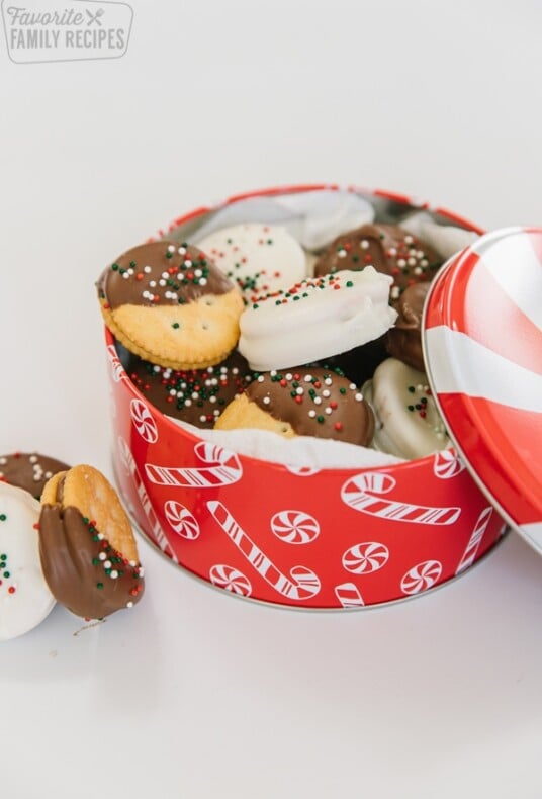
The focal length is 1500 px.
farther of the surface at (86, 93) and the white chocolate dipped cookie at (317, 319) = The surface at (86, 93).
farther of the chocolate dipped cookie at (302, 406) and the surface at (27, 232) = The surface at (27, 232).
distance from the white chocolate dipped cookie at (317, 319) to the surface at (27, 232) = 22.0 cm.
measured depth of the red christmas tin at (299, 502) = 49.4 cm.
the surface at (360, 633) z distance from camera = 53.3 cm.
